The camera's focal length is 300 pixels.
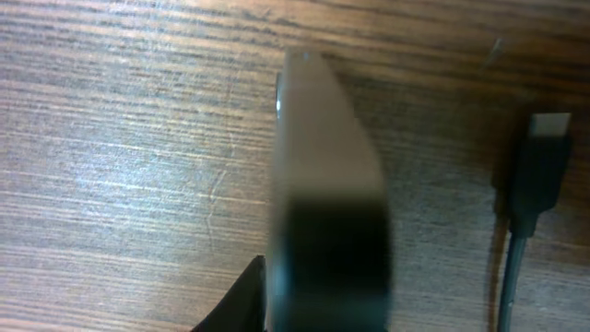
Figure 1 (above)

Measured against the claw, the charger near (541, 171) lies right.
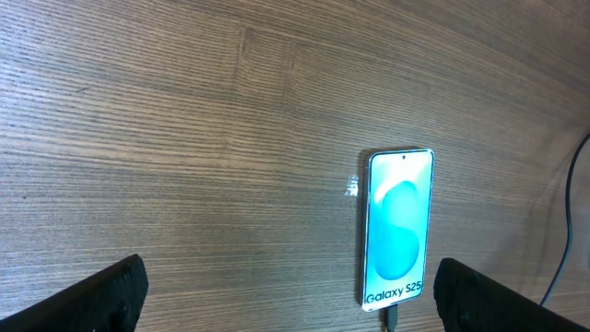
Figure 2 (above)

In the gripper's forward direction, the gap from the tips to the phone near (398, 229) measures 0.14 m.
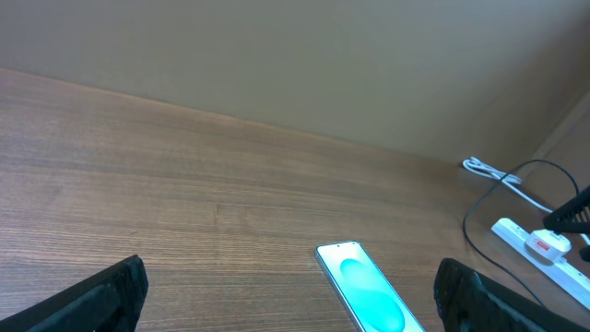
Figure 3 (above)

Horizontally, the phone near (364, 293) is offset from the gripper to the right.
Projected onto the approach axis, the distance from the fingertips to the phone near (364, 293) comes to 0.16 m.
